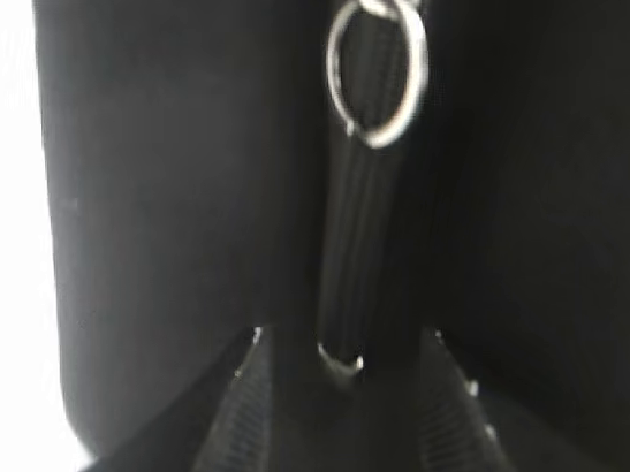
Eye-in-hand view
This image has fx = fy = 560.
Which is the more distant of the point at (x=171, y=458) and the point at (x=445, y=467)? The point at (x=445, y=467)
Can you tell how much farther the camera is from the point at (x=445, y=370) than from the point at (x=198, y=465), in m? 0.026 meters
How much distance separates the camera from the point at (x=488, y=406), in m? 0.085 meters
In this photo, does the point at (x=218, y=456) lie less than 0.1 meters from the point the shot was taken from? (Y/N) Y
